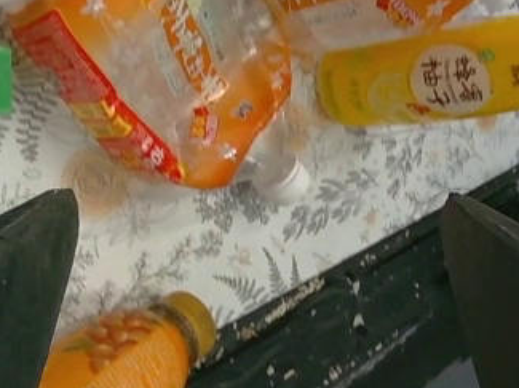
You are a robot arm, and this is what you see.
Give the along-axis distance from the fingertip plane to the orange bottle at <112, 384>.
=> 10 mm.
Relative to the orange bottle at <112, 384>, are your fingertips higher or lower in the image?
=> Higher.
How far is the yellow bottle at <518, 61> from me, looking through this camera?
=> 347 mm.
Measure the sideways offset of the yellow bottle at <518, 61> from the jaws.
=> Right 141 mm.
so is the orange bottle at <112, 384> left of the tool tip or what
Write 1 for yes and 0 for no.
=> 1
